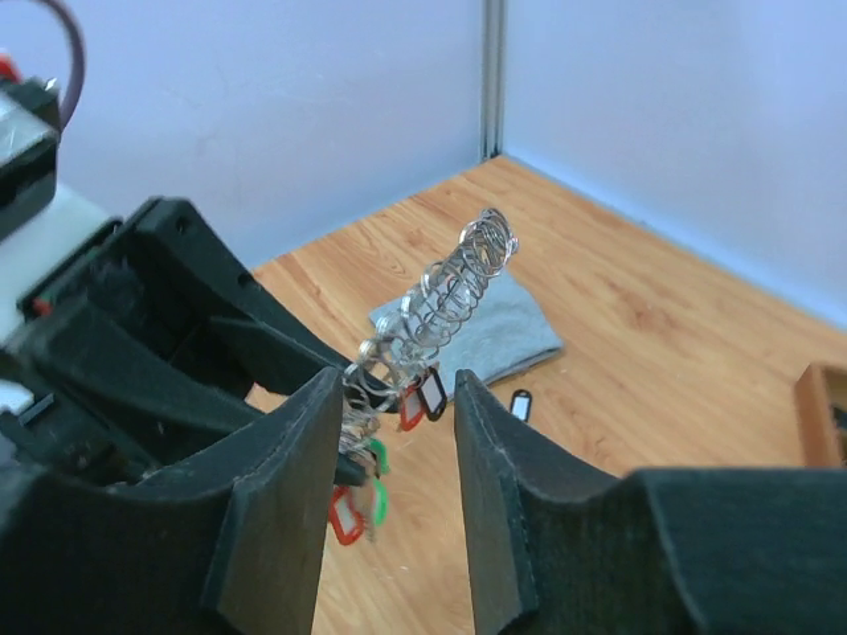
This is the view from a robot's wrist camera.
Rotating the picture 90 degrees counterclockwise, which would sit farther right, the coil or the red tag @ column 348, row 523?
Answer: the red tag
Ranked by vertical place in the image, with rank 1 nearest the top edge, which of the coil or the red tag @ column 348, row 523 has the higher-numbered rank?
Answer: the red tag
